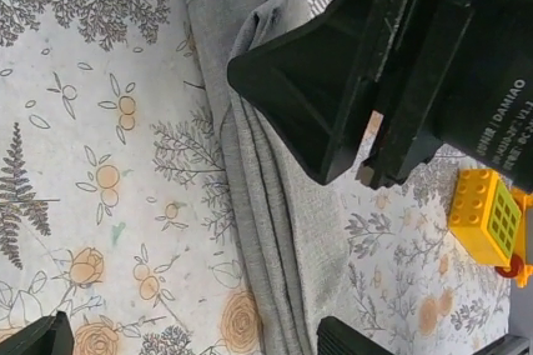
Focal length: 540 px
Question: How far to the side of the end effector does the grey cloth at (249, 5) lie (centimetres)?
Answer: Something like 2.8 cm to the right.

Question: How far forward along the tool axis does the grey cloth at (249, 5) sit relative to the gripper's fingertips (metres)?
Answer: Around 0.196 m forward.

